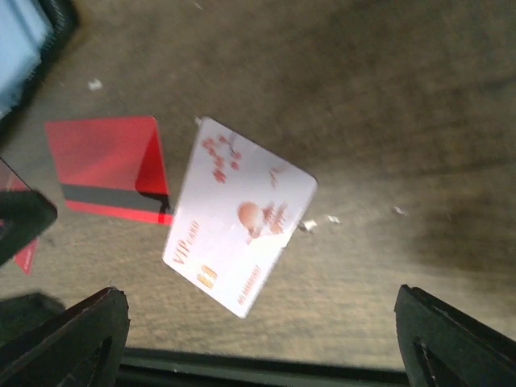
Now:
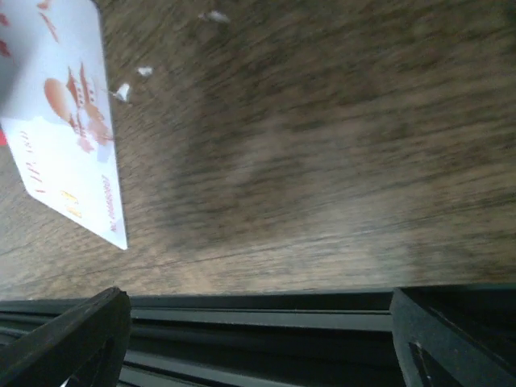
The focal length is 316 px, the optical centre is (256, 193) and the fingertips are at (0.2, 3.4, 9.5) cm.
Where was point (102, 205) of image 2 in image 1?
[241, 283]
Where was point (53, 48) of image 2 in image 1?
[267, 190]
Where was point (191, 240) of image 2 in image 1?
[312, 320]
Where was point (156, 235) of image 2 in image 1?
[280, 311]
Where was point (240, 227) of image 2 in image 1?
[363, 319]
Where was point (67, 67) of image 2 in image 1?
[270, 201]
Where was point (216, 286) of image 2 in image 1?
[318, 355]
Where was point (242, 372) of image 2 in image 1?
out of view
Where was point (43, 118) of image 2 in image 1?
[224, 219]
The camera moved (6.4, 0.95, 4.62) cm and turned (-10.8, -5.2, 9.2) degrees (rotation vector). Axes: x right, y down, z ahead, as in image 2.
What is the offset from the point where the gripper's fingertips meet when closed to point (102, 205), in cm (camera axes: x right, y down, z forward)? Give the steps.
Match in image 1: (241, 283)
Lens distortion: small
With the camera's turn undone = (241, 283) rotated by (10.8, 5.2, -9.2) degrees = (279, 220)
Disparity in x = 279 − 102 = 177 px
Pixels from centre = 279 − 256 = 23 px
Depth = (focal length × move right − pixels from centre × move ahead) / disparity = (316 × 6.4 − 23 × 4.62) / 177 = (2022.4 − 106.26) / 177 = 1916.14 / 177 = 10.8 cm
Right of the camera = (x − centre x) × depth / focal length = (102 − 256) × 10.8 / 316 = -5.3 cm
Down from the camera = (y − centre y) × depth / focal length = (205 − 193) × 10.8 / 316 = 0.4 cm
Offset = (right, down, depth) − fingertips = (-5.3, 0.4, 10.8) − (0.2, 3.4, 9.5) = (-5.5, -3.0, 1.3) cm
If I closed now, would that point be between the fingertips? no
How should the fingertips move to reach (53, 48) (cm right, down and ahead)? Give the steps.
Match in image 1: (267, 190)
Lens distortion: small
With the camera's turn undone = (267, 190) rotated by (10.8, 5.2, -9.2) degrees = (291, 125)
Disparity in x = 291 − 53 = 238 px
Pixels from centre = 291 − 256 = 35 px
Depth = (focal length × move right − pixels from centre × move ahead) / disparity = (316 × 6.4 − 35 × 4.62) / 238 = (2022.4 − 161.7) / 238 = 1860.7 / 238 = 7.8 cm
Right of the camera = (x − centre x) × depth / focal length = (53 − 256) × 7.8 / 316 = -5.0 cm
Down from the camera = (y − centre y) × depth / focal length = (48 − 193) × 7.8 / 316 = -3.6 cm
Offset = (right, down, depth) − fingertips = (-5.0, -3.6, 7.8) − (0.2, 3.4, 9.5) = (-5.2, -7.0, -1.7) cm
If I closed now, would that point be between the fingertips? no
